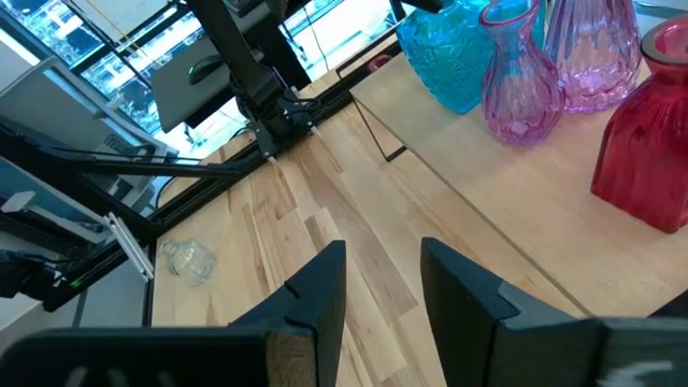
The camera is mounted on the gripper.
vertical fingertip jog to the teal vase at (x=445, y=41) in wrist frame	Up by 0.073 m.
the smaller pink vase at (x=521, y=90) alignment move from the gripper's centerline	Right by 0.113 m and up by 0.037 m.
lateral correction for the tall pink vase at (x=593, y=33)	Right.
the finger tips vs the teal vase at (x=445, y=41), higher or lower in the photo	Lower.
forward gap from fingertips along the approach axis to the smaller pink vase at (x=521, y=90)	0.167 m.
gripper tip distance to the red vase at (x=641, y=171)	0.178 m.
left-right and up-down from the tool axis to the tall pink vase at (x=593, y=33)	Right by 0.161 m and up by 0.076 m.
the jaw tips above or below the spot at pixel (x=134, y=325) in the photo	Above.
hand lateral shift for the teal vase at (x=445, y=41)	Right by 0.069 m.
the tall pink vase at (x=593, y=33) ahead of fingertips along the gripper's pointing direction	0.174 m.
